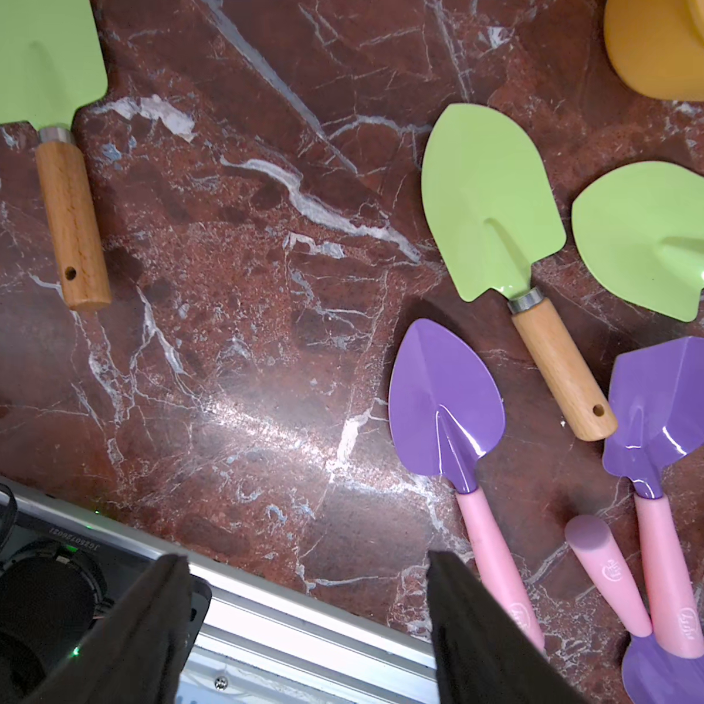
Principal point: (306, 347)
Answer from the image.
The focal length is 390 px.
Operator: Could you work out the 3D offset from the gripper's fingertips to the wooden handle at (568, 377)? Three numbers please, in metres, along the camera axes: x right, y down, z forward.
Robot: (0.148, -0.036, 0.127)
